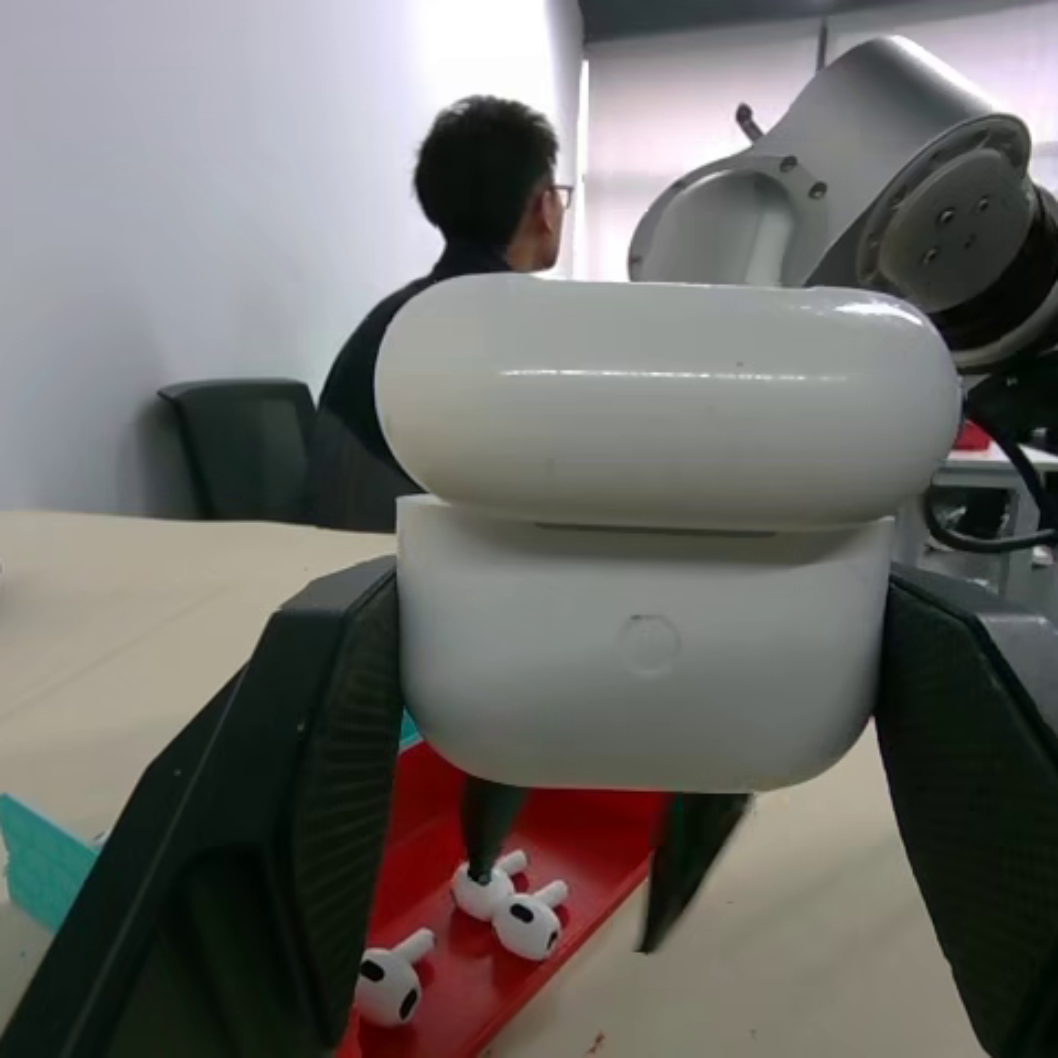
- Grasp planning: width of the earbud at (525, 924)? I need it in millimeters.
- 20 mm
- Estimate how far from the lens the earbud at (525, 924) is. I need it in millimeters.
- 270 mm
